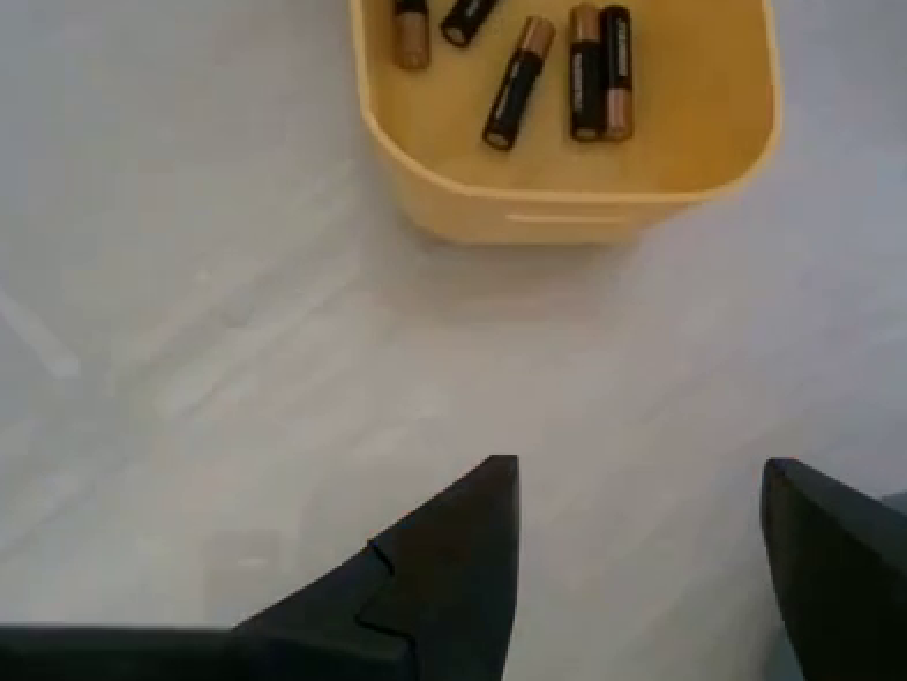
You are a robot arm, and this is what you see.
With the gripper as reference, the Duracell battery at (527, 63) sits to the left.
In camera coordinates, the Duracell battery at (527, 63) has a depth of 9.0 in.
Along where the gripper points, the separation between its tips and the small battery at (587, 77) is 6.1 in.
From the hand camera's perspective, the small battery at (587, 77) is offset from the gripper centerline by 2.3 in up.
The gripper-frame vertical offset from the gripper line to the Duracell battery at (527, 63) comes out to 2.5 in up.
